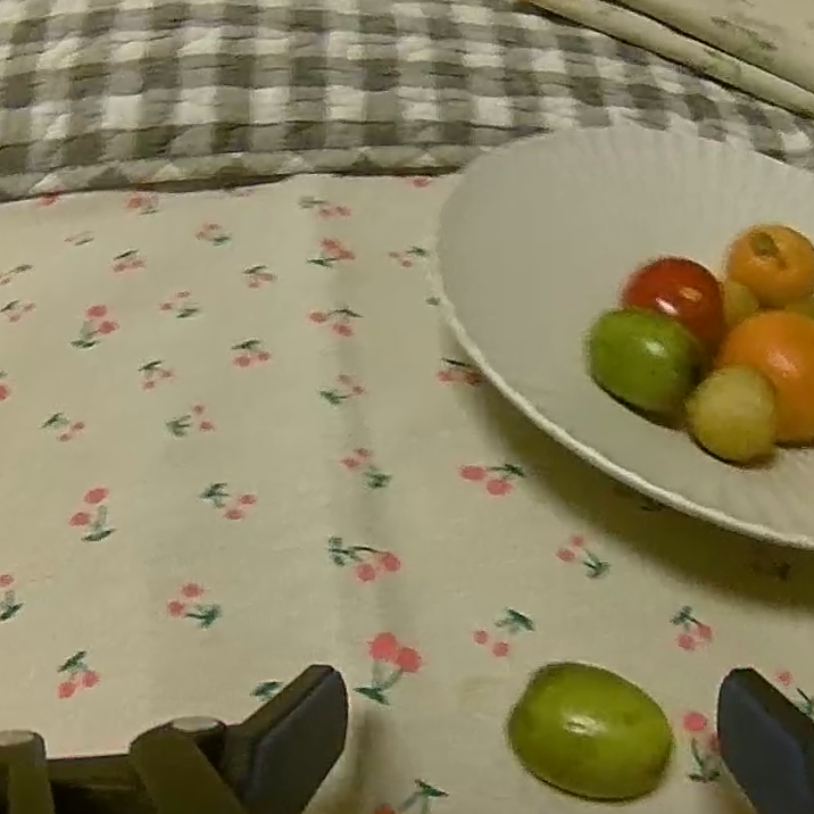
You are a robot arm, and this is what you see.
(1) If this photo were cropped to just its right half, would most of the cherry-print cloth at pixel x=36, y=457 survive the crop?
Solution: no
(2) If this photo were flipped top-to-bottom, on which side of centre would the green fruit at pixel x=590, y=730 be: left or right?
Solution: right
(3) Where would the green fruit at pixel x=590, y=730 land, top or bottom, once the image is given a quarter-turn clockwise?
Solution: bottom
